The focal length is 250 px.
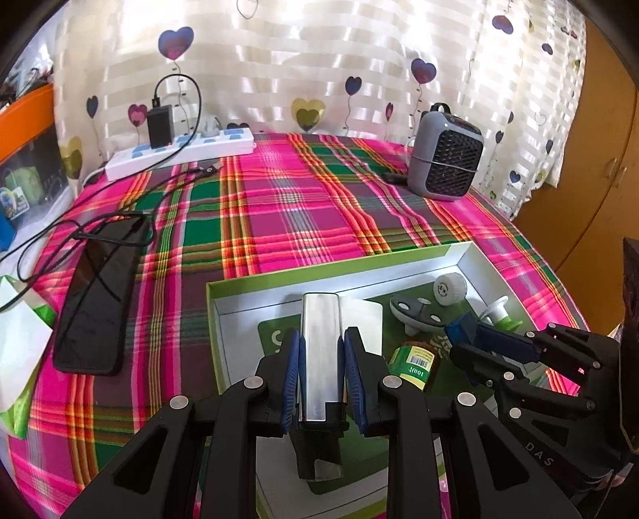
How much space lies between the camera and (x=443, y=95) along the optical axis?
1.337 ft

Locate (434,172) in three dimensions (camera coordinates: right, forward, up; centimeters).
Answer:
(15.6, 28.8, 13.3)

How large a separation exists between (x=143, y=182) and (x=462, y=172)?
0.456 meters

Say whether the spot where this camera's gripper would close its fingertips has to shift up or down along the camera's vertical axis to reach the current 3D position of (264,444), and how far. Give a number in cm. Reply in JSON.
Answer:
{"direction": "down", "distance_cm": 6.0}

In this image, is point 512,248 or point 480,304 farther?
point 512,248

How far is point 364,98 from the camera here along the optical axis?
41.5cm

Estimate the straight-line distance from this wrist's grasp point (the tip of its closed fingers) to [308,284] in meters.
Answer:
0.044

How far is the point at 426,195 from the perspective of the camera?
31.7 centimetres

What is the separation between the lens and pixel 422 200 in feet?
1.040

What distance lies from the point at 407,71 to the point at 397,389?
0.602 meters

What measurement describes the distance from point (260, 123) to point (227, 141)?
12.7 centimetres

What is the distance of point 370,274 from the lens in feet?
0.604

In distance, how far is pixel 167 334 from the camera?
0.461 feet

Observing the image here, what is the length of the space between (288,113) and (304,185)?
0.774 feet

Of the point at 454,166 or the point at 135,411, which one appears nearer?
the point at 135,411

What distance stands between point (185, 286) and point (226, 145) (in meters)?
0.254

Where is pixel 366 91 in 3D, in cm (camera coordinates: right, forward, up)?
(9.7, 40.1, 36.9)

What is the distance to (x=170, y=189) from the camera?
25.5 centimetres

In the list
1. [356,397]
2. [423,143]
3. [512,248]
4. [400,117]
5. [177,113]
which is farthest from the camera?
[400,117]

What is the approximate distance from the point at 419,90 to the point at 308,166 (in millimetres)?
375

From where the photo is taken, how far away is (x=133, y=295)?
0.506ft

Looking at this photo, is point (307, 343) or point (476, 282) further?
point (476, 282)

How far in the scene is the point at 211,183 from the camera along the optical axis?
10.60 inches

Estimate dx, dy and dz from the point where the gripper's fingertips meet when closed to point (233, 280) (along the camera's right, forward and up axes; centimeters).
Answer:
(-5.0, 0.9, 2.9)

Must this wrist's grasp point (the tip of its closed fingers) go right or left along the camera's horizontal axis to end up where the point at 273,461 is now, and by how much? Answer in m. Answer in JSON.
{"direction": "left", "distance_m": 0.024}

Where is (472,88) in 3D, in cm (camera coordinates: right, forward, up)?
(39.6, 40.9, 47.4)

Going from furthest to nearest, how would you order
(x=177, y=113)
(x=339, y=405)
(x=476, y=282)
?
(x=177, y=113)
(x=476, y=282)
(x=339, y=405)
